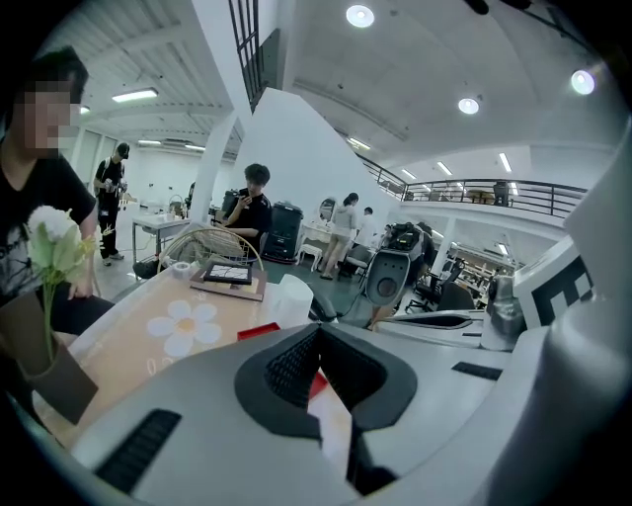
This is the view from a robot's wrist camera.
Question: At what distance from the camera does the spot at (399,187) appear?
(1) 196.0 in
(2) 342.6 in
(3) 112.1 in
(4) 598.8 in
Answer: (1) 196.0 in

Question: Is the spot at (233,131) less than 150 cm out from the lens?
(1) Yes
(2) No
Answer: (2) No

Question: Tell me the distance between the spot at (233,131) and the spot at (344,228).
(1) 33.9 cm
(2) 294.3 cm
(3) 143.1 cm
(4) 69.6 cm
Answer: (2) 294.3 cm

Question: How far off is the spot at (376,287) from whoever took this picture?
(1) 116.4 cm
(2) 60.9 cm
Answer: (1) 116.4 cm

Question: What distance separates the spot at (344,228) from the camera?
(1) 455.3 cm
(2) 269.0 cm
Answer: (2) 269.0 cm

